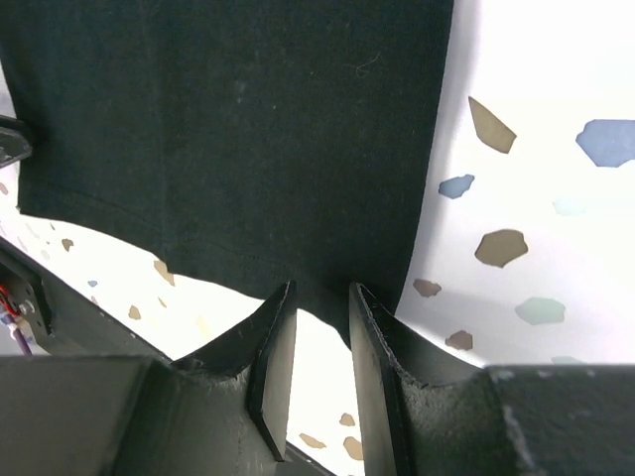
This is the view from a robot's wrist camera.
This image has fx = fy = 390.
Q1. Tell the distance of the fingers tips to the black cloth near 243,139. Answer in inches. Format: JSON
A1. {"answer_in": 2.6}

